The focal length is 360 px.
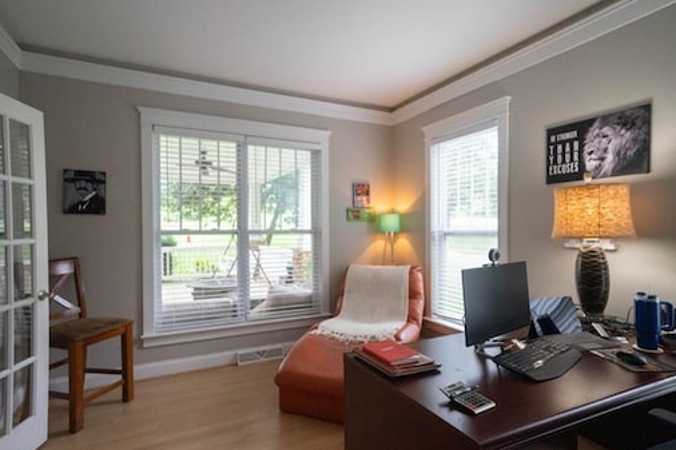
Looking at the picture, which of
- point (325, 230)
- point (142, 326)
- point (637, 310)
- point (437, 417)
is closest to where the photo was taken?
point (437, 417)

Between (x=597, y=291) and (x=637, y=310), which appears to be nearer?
(x=637, y=310)

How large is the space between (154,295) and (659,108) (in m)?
3.77

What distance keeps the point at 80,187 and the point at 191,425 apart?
200cm

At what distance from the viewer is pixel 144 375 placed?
3114 mm

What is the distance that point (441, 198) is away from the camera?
3515mm

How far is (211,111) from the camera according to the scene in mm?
3323

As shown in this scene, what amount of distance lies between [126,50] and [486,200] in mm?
3110

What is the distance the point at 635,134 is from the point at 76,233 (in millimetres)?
3918

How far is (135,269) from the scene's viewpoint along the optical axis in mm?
3086

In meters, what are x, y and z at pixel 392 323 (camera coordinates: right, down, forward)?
(0.48, 0.86, 3.15)

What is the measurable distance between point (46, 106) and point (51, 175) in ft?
1.75

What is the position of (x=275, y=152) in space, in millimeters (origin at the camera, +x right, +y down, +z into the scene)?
(-617, -724, 3606)

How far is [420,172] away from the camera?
3.74 meters

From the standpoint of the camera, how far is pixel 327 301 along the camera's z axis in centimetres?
381

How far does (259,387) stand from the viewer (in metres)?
2.92

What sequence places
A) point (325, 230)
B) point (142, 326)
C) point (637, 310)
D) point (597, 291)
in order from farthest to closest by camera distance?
point (325, 230) → point (142, 326) → point (597, 291) → point (637, 310)

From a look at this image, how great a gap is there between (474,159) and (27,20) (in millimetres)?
3394

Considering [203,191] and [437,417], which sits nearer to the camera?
[437,417]

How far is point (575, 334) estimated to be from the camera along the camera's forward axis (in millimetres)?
1684

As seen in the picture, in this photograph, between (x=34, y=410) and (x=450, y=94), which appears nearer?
(x=34, y=410)

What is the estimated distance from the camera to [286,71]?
3107 mm

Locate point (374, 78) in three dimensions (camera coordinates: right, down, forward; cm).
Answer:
(34, -134, 325)
